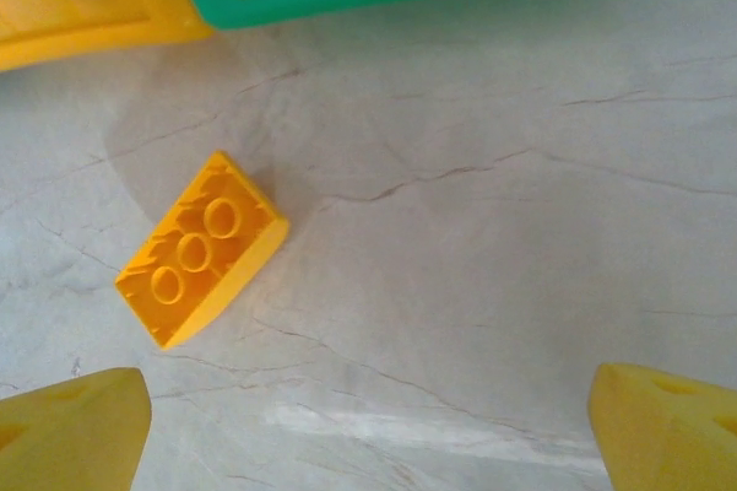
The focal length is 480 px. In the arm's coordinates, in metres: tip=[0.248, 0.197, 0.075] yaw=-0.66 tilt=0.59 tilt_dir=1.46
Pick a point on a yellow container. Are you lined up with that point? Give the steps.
Yellow container: pixel (39, 10)
Spot straight below the gripper: (433, 326)
Gap right in the image ≈ -0.117 m
Gap up in the image ≈ 0.103 m
Image right, in the arm's axes = (cos(yaw), sin(yaw)) = (cos(-0.66), sin(-0.66)) = (0.790, -0.613)
Image up, in the arm's axes = (-sin(yaw), cos(yaw)) = (0.613, 0.790)
Move = gap right × image right + gap up × image up = -0.117 × (0.790, -0.613) + 0.103 × (0.613, 0.790) = (-0.029, 0.153) m
Goal = tip + move = (0.248, 0.197) + (-0.029, 0.153) = (0.219, 0.350) m
Length of the move = √((-0.029)² + 0.153²) = 0.156 m
Lined up (within 0.02 m)? 0.156 ≥ 0.02, so no
